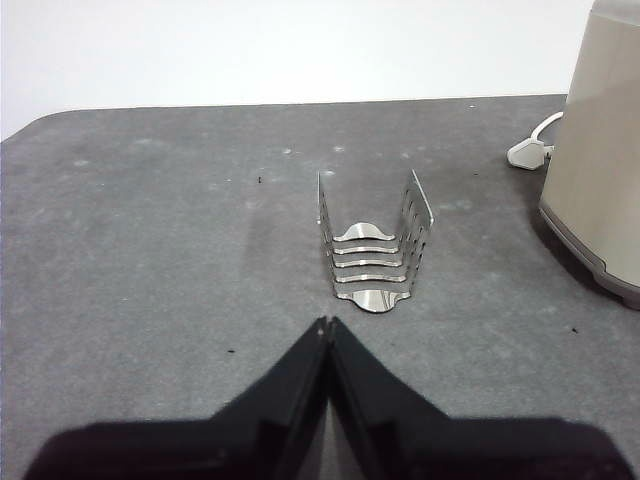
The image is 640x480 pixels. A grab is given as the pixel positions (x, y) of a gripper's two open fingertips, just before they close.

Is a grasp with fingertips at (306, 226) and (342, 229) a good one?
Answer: Yes

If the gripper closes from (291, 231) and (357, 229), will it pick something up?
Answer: Yes

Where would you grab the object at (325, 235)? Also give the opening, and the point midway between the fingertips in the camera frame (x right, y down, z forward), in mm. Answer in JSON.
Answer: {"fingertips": [[306, 238], [343, 237]], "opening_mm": 31, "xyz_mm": [-2, -2, 380]}

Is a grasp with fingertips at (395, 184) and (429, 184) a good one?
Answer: No

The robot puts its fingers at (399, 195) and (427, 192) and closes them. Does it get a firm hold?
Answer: Yes

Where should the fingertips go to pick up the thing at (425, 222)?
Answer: [[400, 212], [439, 213]]

